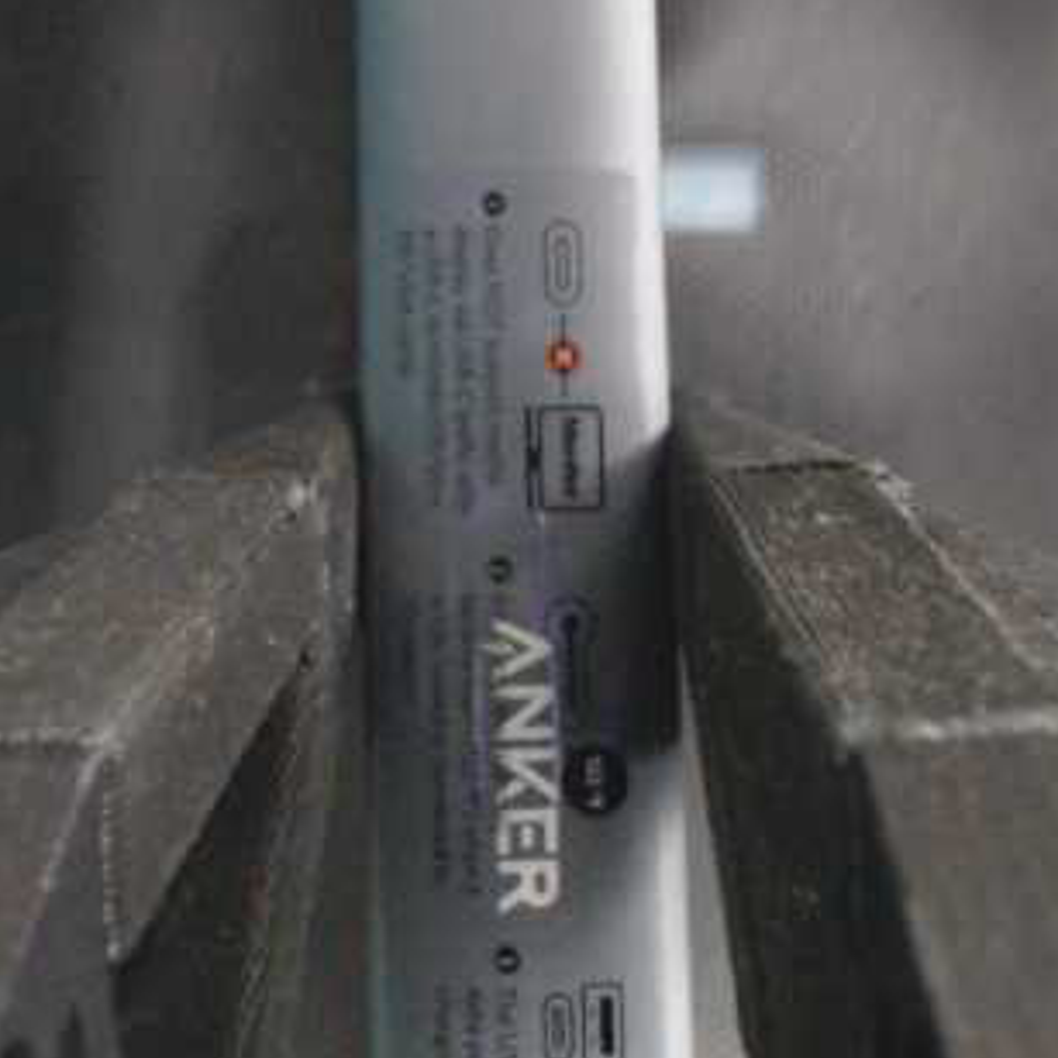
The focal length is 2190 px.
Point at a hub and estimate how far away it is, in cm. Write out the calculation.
Location: (515, 201)
Endpoints: (361, 491), (654, 484)
Size in the image = √((654 - 361)² + (491 - 484)²) = 293 px
True size ≈ 1.9 cm
Distance = focal length × true size / size in the image = 2190 × 1.9 / 293 = 14.2 cm
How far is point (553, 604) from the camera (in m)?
0.142
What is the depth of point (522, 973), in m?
0.141
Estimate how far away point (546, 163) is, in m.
0.145
